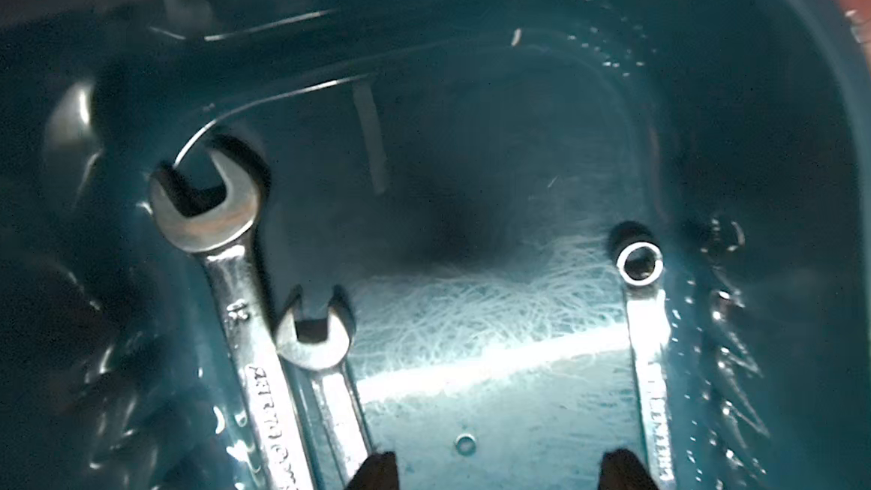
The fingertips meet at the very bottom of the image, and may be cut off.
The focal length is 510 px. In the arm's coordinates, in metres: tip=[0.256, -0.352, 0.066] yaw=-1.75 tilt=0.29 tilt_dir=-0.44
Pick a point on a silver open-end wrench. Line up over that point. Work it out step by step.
Silver open-end wrench: at (316, 356)
Going straight down, the gripper lands at: (485, 335)
Error right in the picture ≈ -0.047 m
Error up in the picture ≈ -0.002 m
Picture right, in the arm's axes = (cos(yaw), sin(yaw)) = (cos(-1.75), sin(-1.75)) = (-0.178, -0.984)
Picture up, in the arm's axes = (-sin(yaw), cos(yaw)) = (0.984, -0.178)
Move = error right * picture right + error up * picture up = -0.047 * (-0.178, -0.984) + (-0.002) * (0.984, -0.178) = (0.006, 0.047) m
Goal = tip + move = (0.256, -0.352) + (0.006, 0.047) = (0.262, -0.305) m
Distance to move = sqrt(0.006^2 + 0.047^2) = 0.047 m
Lined up before moving (within 0.02 m)? 0.047 >= 0.02, so no
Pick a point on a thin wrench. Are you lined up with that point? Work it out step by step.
Thin wrench: at (636, 257)
Going straight down, the gripper lands at: (485, 335)
Error right in the picture ≈ 0.044 m
Error up in the picture ≈ 0.022 m
Picture right, in the arm's axes = (cos(yaw), sin(yaw)) = (cos(-1.75), sin(-1.75)) = (-0.178, -0.984)
Picture up, in the arm's axes = (-sin(yaw), cos(yaw)) = (0.984, -0.178)
Move = error right * picture right + error up * picture up = 0.044 * (-0.178, -0.984) + 0.022 * (0.984, -0.178) = (0.014, -0.047) m
Goal = tip + move = (0.256, -0.352) + (0.014, -0.047) = (0.270, -0.399) m
Distance to move = sqrt(0.014^2 + (-0.047)^2) = 0.049 m
Lined up (within 0.02 m)? 0.049 >= 0.02, so no
